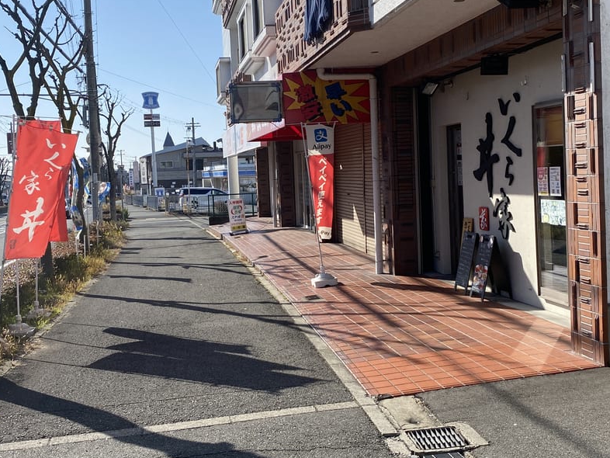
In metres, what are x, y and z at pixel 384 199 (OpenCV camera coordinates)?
(1.30, -0.48, 11.01)

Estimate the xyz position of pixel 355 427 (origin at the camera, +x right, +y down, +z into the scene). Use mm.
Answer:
(367, 1423, 4908)

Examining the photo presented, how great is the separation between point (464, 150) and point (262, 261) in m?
5.87

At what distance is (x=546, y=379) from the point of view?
18.2 ft

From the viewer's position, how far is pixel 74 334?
335 inches

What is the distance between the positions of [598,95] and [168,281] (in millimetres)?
9017

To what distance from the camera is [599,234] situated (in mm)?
5587

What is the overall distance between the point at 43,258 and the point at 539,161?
8.93 m

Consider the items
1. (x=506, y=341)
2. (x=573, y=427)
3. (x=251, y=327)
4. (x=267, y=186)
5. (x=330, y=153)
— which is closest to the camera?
(x=573, y=427)

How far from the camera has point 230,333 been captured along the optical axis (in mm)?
8107

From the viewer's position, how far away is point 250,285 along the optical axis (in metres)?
11.7

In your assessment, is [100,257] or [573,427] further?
[100,257]

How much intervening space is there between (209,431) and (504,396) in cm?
226

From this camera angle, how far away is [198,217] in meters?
38.3

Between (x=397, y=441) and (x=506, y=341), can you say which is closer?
(x=397, y=441)

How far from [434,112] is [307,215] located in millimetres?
10226

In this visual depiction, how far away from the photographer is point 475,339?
6.88m

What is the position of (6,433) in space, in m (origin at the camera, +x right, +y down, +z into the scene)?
(-2.27, 1.55, 5.22)

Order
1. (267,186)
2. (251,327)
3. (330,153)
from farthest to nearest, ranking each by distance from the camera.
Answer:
(267,186) → (330,153) → (251,327)

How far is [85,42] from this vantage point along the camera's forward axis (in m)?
21.3

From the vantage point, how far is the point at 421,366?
20.1ft

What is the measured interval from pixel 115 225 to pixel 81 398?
21.7m
